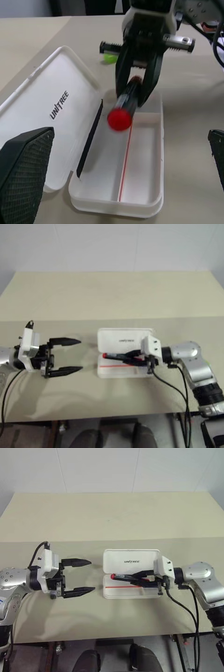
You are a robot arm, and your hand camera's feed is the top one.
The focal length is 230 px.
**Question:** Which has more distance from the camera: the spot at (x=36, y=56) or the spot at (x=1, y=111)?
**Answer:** It would be the spot at (x=36, y=56).

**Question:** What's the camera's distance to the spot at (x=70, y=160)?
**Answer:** The camera is 25.5 centimetres from the spot at (x=70, y=160).

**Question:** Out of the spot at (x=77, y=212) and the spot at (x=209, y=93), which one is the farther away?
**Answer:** The spot at (x=209, y=93) is further away.

